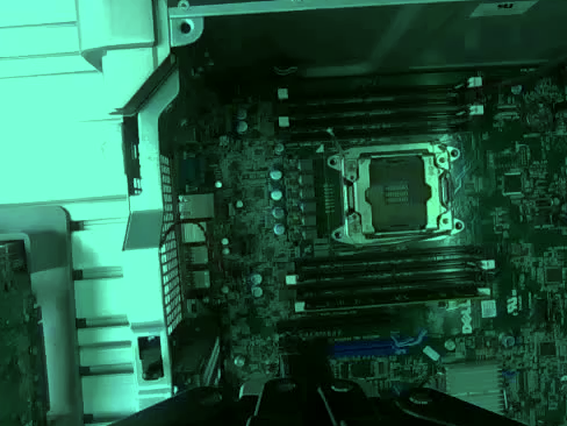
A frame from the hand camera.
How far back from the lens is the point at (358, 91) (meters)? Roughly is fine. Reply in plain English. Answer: From where the picture was taken, the point at (358, 91) is about 0.35 m away.
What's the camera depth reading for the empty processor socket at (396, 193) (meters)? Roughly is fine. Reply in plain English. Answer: The empty processor socket at (396, 193) has a depth from the camera of 0.35 m.
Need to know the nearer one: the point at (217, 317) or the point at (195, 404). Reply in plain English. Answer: The nearer to the camera, of the point at (217, 317) and the point at (195, 404), is the point at (195, 404).
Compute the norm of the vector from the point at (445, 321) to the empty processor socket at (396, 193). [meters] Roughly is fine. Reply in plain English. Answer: The straight-line distance between the point at (445, 321) and the empty processor socket at (396, 193) is 0.11 m.
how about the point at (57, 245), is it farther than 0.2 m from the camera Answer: Yes.
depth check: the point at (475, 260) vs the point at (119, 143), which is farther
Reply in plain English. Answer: From the camera's viewpoint, the farther of the point at (475, 260) and the point at (119, 143) is the point at (475, 260).
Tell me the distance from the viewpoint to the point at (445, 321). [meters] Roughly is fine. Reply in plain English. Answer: The range from the camera to the point at (445, 321) is 0.36 m.
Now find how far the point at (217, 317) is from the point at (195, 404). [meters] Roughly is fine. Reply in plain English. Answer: The distance of the point at (195, 404) from the point at (217, 317) is about 0.26 m.
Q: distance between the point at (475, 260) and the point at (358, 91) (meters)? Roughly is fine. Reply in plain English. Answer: A string stretched from the point at (475, 260) to the point at (358, 91) would measure 0.16 m.
